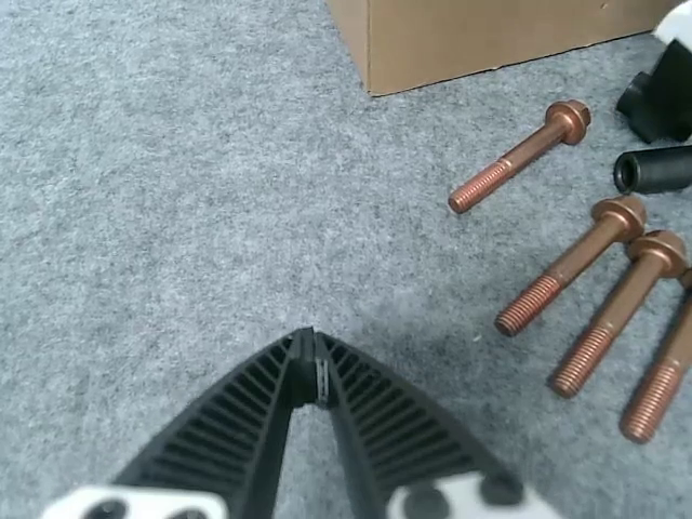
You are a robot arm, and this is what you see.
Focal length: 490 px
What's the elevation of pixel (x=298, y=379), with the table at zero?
Approximately 0.061 m

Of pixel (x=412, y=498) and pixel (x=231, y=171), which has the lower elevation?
Pixel (x=231, y=171)

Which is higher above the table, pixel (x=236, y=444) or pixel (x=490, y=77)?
Pixel (x=236, y=444)

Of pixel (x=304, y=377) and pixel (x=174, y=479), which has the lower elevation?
Pixel (x=304, y=377)

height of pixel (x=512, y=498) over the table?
Approximately 0.093 m

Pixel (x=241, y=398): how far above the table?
Approximately 0.073 m

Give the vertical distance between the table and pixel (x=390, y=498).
Approximately 0.092 m

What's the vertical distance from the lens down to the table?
Approximately 0.177 m

